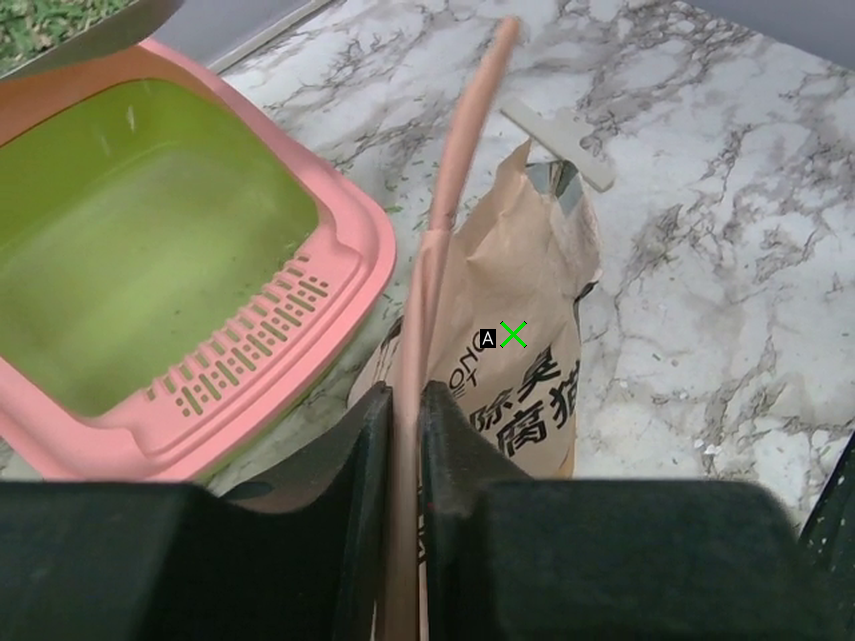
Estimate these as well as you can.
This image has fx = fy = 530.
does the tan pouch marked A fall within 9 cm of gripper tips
Yes
